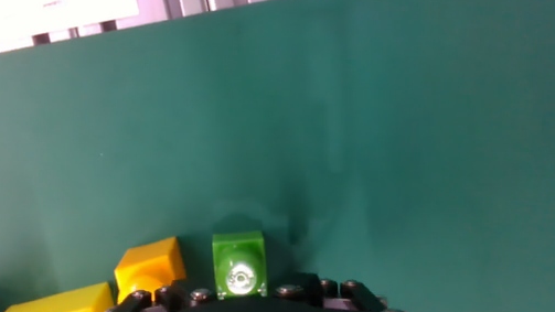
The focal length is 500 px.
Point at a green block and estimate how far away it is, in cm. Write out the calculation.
Position in the image: (237, 247)
Edges: (215, 266), (265, 263)
Size in the image = √((265 − 215)² + (266 − 263)²) = 50 px
Actual size ≈ 2.9 cm
Depth = focal length × actual size / size in the image = 500 × 2.9 / 50 = 29.0 cm
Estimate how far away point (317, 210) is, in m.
0.316
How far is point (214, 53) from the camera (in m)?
0.300
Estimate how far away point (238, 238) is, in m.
0.302
